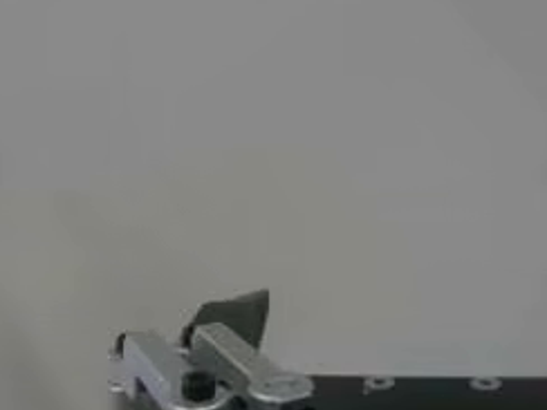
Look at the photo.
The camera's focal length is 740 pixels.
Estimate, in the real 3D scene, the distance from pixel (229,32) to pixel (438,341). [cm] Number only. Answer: 35.6
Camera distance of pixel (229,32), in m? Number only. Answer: 0.668
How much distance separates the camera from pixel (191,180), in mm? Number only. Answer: 715
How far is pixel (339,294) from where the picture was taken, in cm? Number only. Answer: 72.5
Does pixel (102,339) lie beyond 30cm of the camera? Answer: yes
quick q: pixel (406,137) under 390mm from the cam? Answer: no
